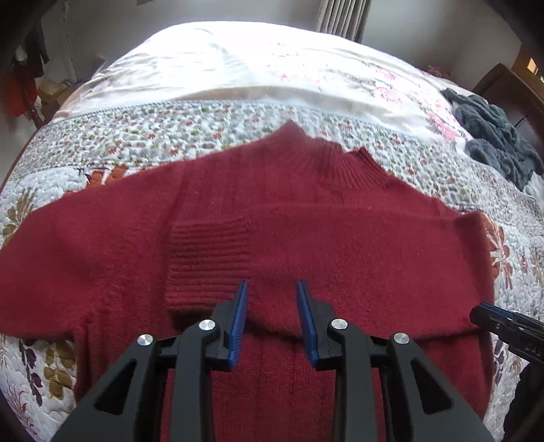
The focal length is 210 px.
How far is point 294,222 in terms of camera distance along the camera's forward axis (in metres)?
0.184

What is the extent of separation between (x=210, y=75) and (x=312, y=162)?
360 millimetres

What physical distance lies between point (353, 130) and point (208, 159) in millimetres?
236

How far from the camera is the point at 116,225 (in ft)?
0.517

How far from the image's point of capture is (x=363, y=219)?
198mm

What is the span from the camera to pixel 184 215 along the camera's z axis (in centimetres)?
17.6

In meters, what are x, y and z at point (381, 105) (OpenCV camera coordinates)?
(0.251, -0.289, 0.365)

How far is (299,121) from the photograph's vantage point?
0.274 meters

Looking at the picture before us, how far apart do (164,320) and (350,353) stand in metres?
0.130

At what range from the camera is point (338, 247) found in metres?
0.177

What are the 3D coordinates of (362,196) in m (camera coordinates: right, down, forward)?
(0.101, -0.039, 0.216)

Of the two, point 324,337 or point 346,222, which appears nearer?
point 324,337

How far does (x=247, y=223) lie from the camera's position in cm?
17.7

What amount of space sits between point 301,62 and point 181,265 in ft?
1.954

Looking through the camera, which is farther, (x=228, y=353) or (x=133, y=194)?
(x=133, y=194)

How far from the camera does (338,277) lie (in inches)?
6.45

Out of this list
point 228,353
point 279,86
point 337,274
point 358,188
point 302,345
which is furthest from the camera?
point 279,86

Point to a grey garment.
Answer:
(493, 136)
